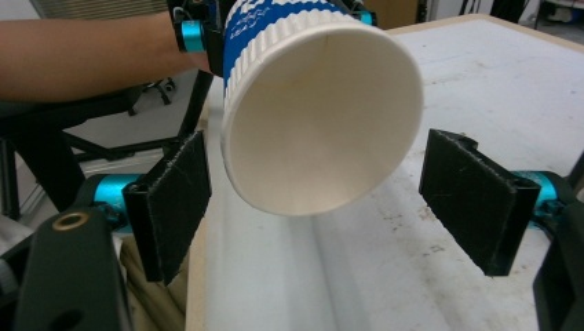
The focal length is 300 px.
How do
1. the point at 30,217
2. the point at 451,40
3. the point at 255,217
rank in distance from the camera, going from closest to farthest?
1. the point at 255,217
2. the point at 451,40
3. the point at 30,217

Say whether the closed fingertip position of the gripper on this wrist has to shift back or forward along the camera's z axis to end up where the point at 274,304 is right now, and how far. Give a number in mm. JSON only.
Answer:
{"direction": "forward", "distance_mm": 80}

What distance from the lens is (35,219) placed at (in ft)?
4.191

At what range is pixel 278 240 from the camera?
0.229m

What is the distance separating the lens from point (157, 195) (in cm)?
7.3

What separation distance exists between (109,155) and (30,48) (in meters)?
1.382

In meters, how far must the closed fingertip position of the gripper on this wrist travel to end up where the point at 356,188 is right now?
0.027

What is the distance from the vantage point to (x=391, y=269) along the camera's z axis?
0.199 m

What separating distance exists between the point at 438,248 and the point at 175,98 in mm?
2062

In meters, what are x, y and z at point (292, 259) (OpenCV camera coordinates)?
(0.001, 0.068, 0.215)

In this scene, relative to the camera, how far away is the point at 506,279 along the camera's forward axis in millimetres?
185

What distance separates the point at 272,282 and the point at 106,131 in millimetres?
1921

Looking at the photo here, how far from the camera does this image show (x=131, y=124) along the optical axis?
70.80 inches

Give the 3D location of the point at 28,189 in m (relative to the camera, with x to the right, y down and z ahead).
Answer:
(-1.217, 0.110, 1.372)

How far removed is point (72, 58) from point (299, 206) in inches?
13.08

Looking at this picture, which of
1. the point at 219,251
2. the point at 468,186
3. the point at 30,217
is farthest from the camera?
the point at 30,217

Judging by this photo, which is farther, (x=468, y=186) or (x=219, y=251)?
(x=219, y=251)

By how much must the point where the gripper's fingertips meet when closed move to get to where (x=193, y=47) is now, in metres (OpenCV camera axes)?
(-0.059, -0.069, 0.041)

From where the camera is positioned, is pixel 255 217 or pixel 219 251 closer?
pixel 219 251

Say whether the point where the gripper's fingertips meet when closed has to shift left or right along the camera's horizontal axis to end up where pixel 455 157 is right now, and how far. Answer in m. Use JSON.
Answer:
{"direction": "right", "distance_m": 0.042}

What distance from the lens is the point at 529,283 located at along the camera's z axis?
0.596 ft

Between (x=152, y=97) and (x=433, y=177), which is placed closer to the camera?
(x=433, y=177)

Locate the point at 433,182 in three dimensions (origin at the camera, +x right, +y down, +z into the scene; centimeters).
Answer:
(5.0, 0.6, 10.6)

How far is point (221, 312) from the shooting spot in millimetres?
192

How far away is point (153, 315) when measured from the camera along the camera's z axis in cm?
28.3

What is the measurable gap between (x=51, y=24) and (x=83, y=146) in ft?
4.558

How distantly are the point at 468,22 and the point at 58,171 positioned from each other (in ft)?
2.346
